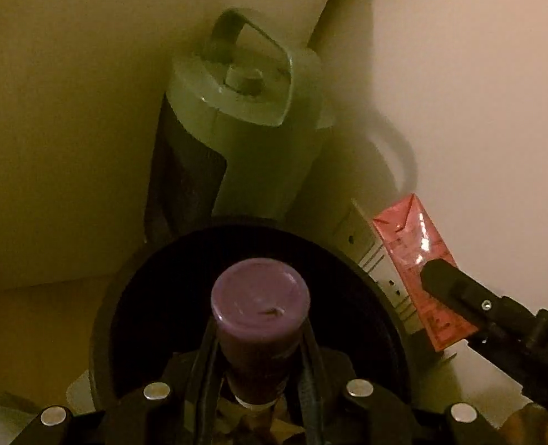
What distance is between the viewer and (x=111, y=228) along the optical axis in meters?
0.608

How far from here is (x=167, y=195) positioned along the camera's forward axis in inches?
17.11

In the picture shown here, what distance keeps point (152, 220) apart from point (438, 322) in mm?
463

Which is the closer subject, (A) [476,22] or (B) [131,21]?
(A) [476,22]

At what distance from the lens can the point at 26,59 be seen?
0.307m

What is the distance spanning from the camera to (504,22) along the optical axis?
26.6 cm

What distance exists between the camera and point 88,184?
0.504 metres

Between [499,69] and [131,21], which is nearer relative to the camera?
[499,69]

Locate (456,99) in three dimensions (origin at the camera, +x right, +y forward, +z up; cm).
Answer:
(21.2, 34.0, 14.5)

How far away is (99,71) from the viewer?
374 millimetres

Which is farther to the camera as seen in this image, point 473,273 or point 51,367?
point 51,367

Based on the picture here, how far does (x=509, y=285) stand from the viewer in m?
0.303

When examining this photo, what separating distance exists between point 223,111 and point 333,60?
284 mm

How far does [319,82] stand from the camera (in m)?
0.297

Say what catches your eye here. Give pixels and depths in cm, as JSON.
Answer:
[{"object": "carton", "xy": [416, 260], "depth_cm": 17.6}, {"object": "white wall", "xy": [516, 65], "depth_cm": 27.0}, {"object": "black round trash bin", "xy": [121, 309], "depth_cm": 21.7}, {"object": "purple-capped bottle", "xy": [260, 305], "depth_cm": 8.3}, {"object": "white cabinet", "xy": [88, 65], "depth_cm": 36.0}, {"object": "green-lidded canister", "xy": [243, 121], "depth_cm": 29.5}]

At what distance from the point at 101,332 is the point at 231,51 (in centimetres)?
33.3

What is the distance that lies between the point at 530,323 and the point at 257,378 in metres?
0.120

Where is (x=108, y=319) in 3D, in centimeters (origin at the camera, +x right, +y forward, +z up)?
(-11.0, 20.3, -6.4)
